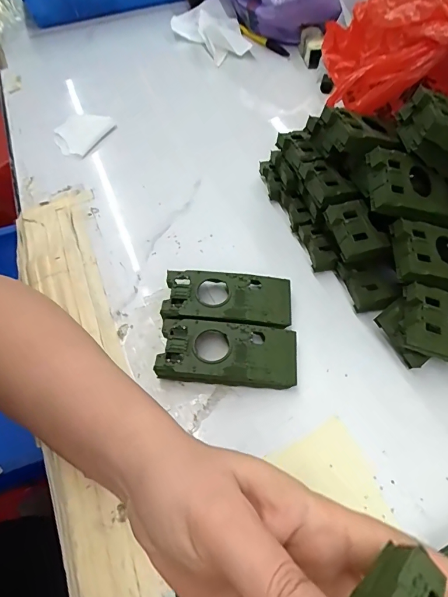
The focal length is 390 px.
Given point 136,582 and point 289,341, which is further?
point 289,341

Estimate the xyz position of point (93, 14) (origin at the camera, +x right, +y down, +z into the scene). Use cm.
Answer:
(-20.8, -45.3, 62.5)

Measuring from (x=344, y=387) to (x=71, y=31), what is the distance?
0.672m

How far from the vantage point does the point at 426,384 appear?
0.963 ft

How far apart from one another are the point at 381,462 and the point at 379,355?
0.080m

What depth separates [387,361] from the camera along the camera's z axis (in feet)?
1.003

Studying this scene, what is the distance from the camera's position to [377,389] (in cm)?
29.5

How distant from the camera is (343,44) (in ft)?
1.323

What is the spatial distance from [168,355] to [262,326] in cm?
7.6

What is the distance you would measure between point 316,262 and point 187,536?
0.836 ft

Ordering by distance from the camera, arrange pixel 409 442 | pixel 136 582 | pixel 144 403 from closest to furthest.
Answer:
pixel 144 403
pixel 136 582
pixel 409 442

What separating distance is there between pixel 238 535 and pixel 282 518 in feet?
0.073

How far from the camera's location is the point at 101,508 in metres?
0.256

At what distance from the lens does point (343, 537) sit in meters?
0.146

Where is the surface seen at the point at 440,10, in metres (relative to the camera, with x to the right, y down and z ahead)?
(0.164, -0.219, 0.297)

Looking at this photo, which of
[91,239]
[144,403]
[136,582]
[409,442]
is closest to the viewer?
[144,403]

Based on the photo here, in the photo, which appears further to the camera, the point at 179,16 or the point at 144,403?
the point at 179,16

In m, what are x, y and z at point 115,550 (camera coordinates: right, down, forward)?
(-0.068, 0.157, 0.244)

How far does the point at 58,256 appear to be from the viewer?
36.3cm

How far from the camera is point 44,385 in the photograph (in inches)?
8.82

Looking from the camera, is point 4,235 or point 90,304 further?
point 4,235

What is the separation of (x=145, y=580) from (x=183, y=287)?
0.657 feet

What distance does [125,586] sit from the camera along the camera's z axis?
0.234 meters
